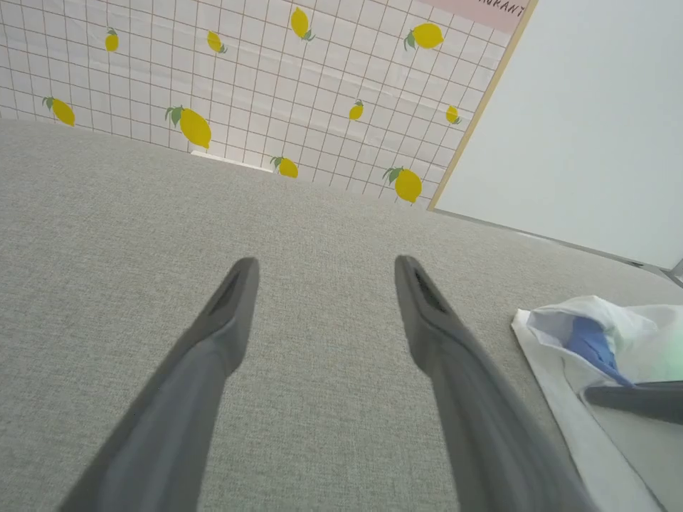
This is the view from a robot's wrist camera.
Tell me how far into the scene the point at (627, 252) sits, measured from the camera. The depth is 54.7in.
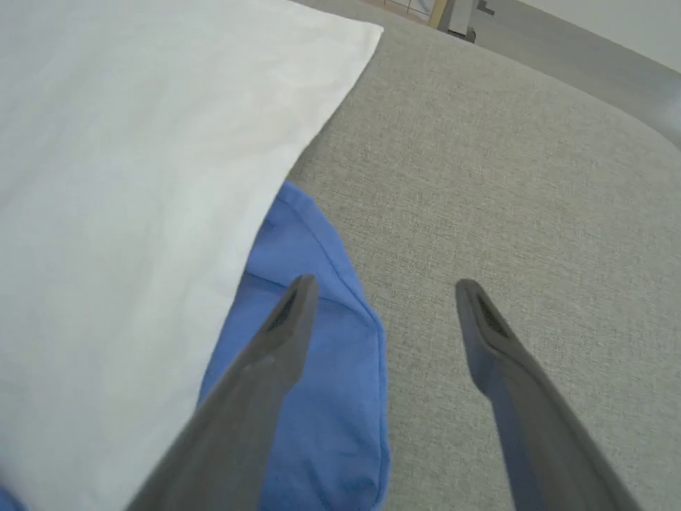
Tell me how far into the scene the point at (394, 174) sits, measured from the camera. The depth is 7.8in.
